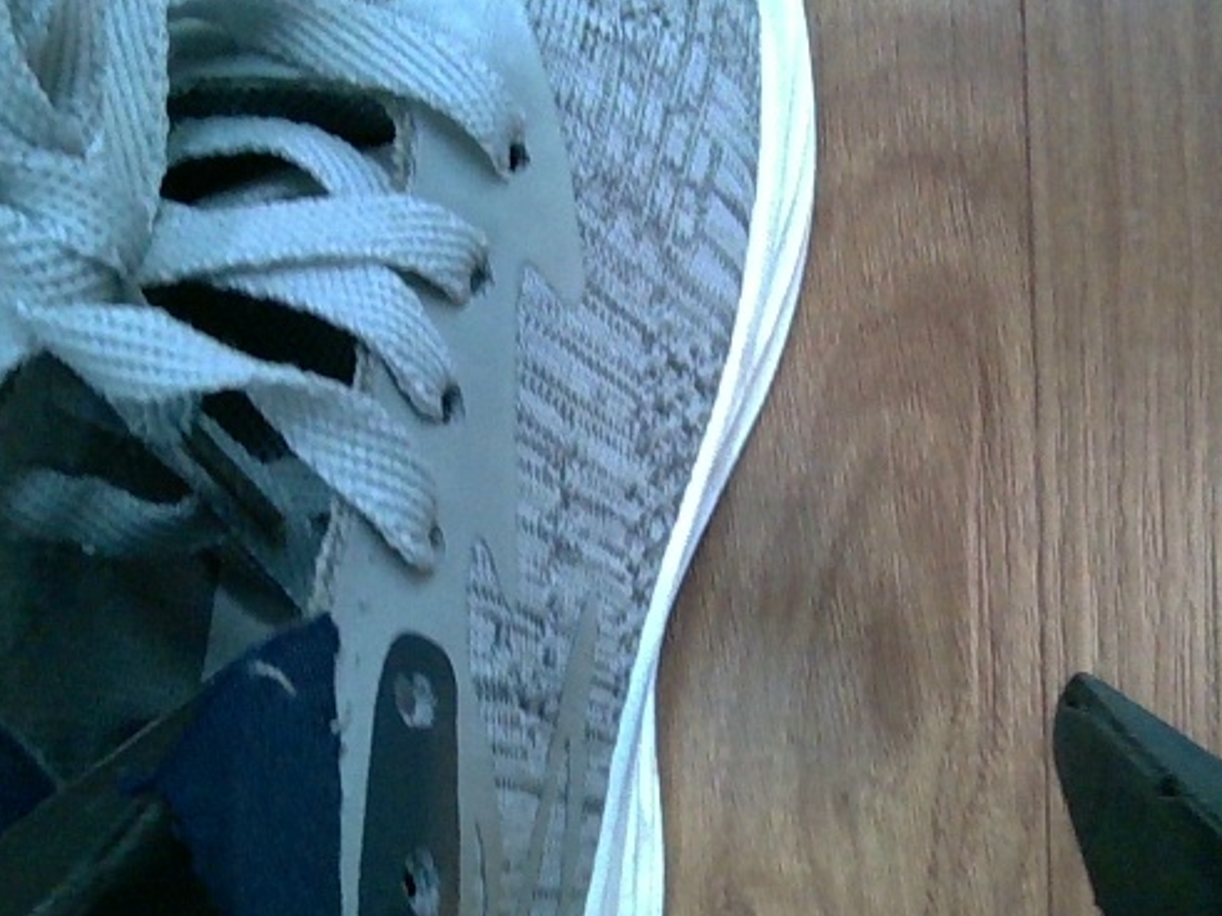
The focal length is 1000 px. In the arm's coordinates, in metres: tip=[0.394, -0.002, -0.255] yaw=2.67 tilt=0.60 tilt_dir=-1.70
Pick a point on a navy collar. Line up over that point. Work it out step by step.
Navy collar: at (257, 815)
Spot straight below the gripper: (714, 628)
Error right in the picture ≈ -0.023 m
Error up in the picture ≈ -0.004 m
Picture right, in the arm's axes = (cos(yaw), sin(yaw)) = (cos(2.67), sin(2.67)) = (-0.891, 0.454)
Picture up, in the arm's axes = (-sin(yaw), cos(yaw)) = (-0.454, -0.891)
Move = error right × picture right + error up × picture up = -0.023 × (-0.891, 0.454) + (-0.004) × (-0.454, -0.891) = (0.022, -0.007) m
Goal = tip + move = (0.394, -0.002) + (0.022, -0.007) = (0.416, -0.009) m
Distance to move = √(0.022² + (-0.007)²) = 0.023 m
Already lined up (within 0.02 m)? 0.023 ≥ 0.02, so no
